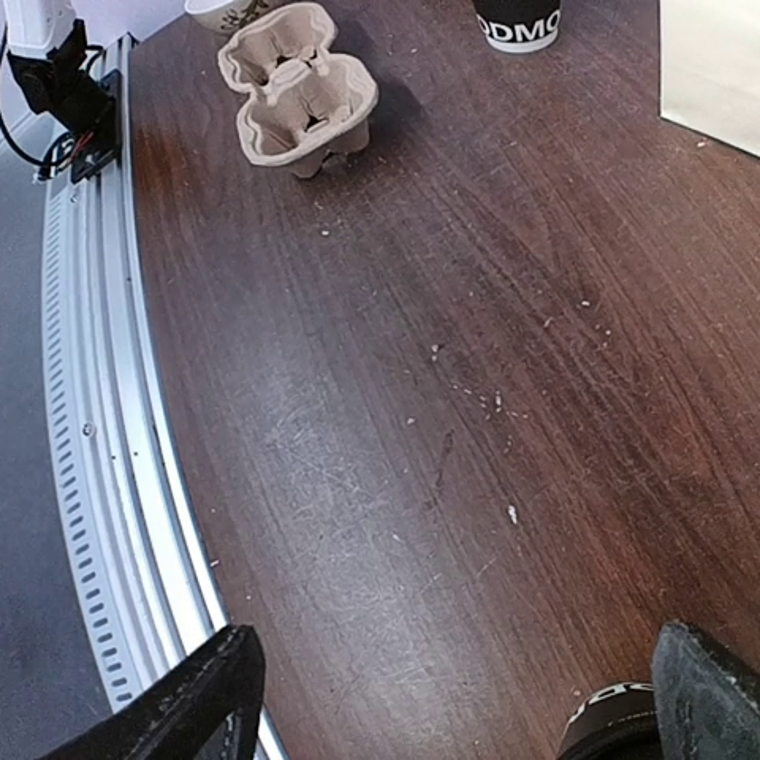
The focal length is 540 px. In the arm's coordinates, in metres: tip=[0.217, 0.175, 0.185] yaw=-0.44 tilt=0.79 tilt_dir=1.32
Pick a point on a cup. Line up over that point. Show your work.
Cup: pixel (513, 24)
Going straight down, the gripper lands at: (524, 603)
Offset right in the picture ≈ 0.027 m (measured parallel to the ground, though from here the point appears left of the landing spot)
Offset up in the picture ≈ 0.392 m
Picture right, in the arm's axes = (cos(yaw), sin(yaw)) = (cos(-0.44), sin(-0.44)) = (0.905, -0.426)
Picture up, in the arm's axes = (-sin(yaw), cos(yaw)) = (0.426, 0.905)
Move = offset right * picture right + offset up * picture up = 0.027 * (0.905, -0.426) + 0.392 * (0.426, 0.905) = (0.191, 0.343) m
Goal = tip + move = (0.217, 0.175) + (0.191, 0.343) = (0.408, 0.518) m
Length of the move = sqrt(0.191^2 + 0.343^2) = 0.393 m
Already lined up (within 0.02 m)? 0.393 >= 0.02, so no
